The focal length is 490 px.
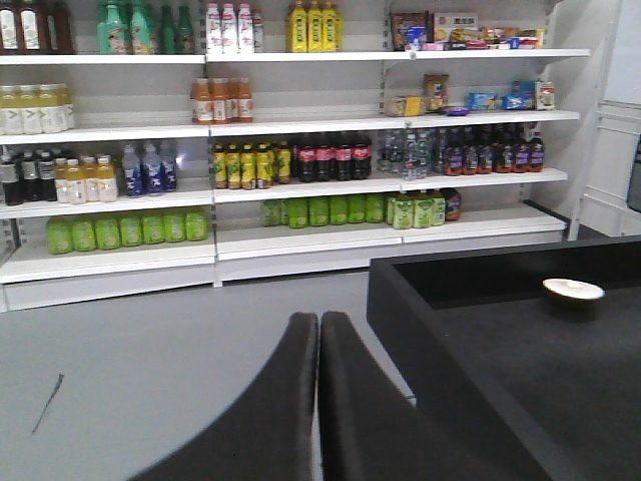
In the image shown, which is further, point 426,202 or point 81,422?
point 426,202

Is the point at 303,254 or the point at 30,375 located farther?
the point at 303,254

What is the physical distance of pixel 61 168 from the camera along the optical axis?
1890 millimetres

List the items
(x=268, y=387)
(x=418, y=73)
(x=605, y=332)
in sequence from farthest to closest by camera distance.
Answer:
(x=418, y=73) > (x=605, y=332) > (x=268, y=387)

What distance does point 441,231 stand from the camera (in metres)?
2.506

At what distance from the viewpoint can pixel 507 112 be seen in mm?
2482

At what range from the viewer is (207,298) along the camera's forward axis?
220.6 cm

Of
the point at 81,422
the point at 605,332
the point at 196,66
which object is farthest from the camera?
the point at 196,66

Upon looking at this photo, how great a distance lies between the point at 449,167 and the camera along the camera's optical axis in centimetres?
249.1

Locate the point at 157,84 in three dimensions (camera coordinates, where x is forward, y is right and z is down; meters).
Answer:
(2.322, -0.737, -0.654)

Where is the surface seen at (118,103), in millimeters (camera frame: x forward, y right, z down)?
(2302, -908, -559)

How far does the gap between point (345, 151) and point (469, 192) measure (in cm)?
86.0

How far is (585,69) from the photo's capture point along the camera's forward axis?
8.386ft

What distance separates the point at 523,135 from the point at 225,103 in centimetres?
153.5

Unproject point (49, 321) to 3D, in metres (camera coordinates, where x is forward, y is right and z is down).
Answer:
(2.028, -1.076, 0.387)

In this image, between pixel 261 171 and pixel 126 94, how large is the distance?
28.02 inches

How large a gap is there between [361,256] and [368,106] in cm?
78.4

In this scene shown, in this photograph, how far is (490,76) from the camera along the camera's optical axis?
105.36 inches

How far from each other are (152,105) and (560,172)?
203.8 cm

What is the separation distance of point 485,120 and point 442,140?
24.4cm

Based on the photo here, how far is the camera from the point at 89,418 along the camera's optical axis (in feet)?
4.902

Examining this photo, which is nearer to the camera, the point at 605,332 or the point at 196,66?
the point at 605,332

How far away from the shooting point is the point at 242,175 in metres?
2.296
